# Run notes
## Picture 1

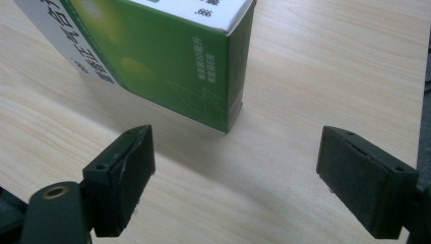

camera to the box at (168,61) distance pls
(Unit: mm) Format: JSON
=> {"result_mm": 111}
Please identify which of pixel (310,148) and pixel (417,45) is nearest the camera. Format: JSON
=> {"result": "pixel (310,148)"}
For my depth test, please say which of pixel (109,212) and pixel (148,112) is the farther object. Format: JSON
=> {"result": "pixel (148,112)"}
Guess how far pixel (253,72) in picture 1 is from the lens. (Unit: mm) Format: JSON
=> {"result_mm": 191}
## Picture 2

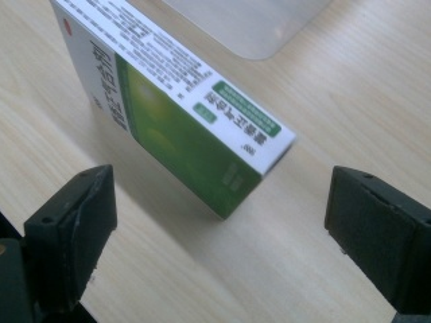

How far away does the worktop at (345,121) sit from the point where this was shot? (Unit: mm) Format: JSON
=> {"result_mm": 254}
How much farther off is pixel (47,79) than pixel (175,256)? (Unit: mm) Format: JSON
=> {"result_mm": 37}
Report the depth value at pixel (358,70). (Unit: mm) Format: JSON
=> {"result_mm": 279}
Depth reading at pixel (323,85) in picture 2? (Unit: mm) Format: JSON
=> {"result_mm": 266}
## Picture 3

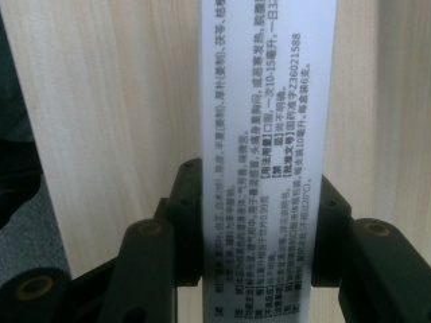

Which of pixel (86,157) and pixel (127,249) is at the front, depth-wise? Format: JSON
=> {"result": "pixel (127,249)"}
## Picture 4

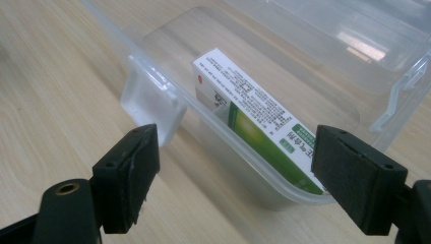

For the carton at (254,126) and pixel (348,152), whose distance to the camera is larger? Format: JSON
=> {"result": "carton at (254,126)"}
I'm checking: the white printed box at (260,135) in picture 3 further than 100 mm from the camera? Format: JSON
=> {"result": false}
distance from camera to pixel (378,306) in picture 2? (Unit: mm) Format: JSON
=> {"result_mm": 201}
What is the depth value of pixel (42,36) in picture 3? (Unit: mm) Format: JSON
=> {"result_mm": 145}
